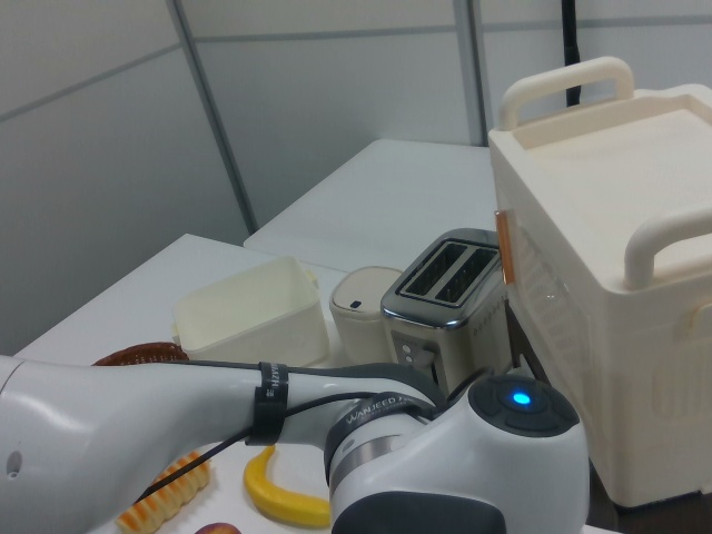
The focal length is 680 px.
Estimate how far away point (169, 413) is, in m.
0.457
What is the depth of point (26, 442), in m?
0.388
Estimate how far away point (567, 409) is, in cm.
43.7
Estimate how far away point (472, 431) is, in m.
0.426
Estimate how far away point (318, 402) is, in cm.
52.7
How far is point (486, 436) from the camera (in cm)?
41.9
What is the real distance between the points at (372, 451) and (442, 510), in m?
0.063
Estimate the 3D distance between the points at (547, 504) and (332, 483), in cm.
14.7
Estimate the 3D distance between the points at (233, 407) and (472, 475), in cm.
18.8
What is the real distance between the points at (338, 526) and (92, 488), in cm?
15.4
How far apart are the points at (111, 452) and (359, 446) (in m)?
0.163
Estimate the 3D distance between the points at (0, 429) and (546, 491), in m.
0.328
